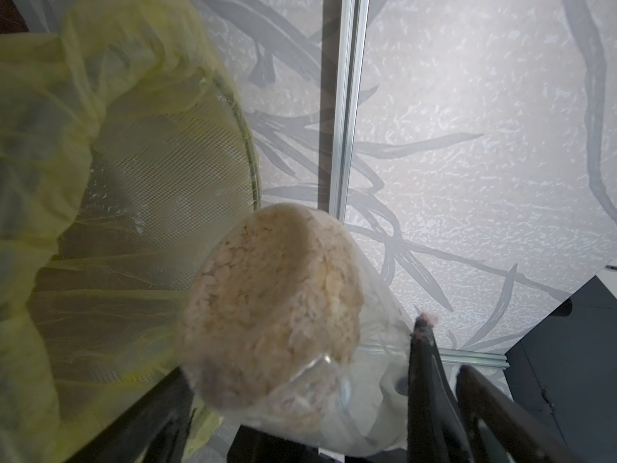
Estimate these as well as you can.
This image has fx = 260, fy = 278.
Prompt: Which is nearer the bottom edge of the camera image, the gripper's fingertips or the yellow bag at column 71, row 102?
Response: the gripper's fingertips

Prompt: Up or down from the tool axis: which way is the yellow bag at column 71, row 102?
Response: up

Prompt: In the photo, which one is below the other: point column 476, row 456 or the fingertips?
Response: point column 476, row 456

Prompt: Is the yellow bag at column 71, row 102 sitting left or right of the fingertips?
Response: left

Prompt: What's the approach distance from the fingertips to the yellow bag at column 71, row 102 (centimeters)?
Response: 3.0 cm

